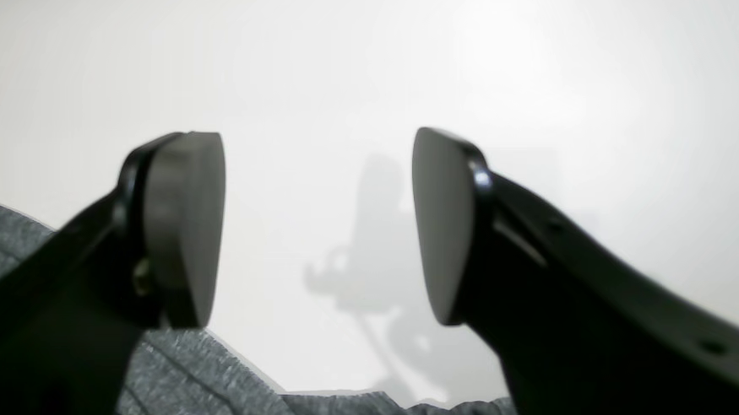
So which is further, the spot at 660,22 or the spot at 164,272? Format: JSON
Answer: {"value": "spot at 660,22"}
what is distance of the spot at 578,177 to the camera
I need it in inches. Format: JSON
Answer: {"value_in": 11.5}
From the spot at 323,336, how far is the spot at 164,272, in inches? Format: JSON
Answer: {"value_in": 8.1}
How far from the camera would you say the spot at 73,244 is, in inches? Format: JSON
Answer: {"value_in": 2.7}
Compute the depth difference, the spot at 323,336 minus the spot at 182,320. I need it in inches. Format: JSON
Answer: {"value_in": 7.4}
